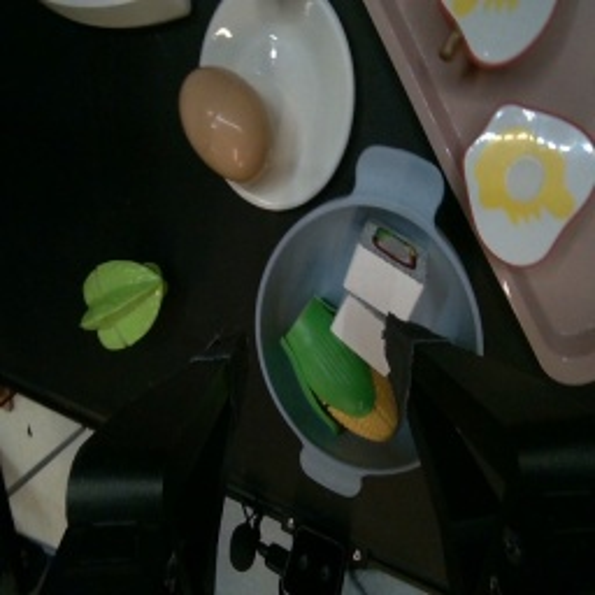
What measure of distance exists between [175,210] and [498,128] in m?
0.230

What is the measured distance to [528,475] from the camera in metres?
0.070

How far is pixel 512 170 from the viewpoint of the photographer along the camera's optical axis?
7.16 inches

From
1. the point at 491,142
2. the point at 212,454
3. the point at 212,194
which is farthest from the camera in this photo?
the point at 212,194

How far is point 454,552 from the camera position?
0.327 ft

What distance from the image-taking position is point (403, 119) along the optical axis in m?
0.218

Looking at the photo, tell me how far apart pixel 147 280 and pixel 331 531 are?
23.1 cm

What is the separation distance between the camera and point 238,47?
23.3cm

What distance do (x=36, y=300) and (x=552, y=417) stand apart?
0.469 meters

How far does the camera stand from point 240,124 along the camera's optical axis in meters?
0.213

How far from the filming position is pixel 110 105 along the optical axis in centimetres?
28.9

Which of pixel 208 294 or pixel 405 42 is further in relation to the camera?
pixel 208 294

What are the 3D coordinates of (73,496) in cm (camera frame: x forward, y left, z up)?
(7.0, 4.3, -2.9)

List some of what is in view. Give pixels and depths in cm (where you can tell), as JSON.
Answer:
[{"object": "bowl", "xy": [298, 280]}, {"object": "brown egg", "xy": [224, 122], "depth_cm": 21.2}, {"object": "green leaf", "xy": [117, 298], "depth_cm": 29.5}, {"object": "white plate", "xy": [310, 94], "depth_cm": 22.7}, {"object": "pink tray", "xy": [547, 291], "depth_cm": 21.1}]

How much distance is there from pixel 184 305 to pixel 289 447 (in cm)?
13.1

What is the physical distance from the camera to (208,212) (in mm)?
284

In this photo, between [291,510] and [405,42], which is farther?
[291,510]

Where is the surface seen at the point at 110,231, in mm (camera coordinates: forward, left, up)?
(325, 167, 45)
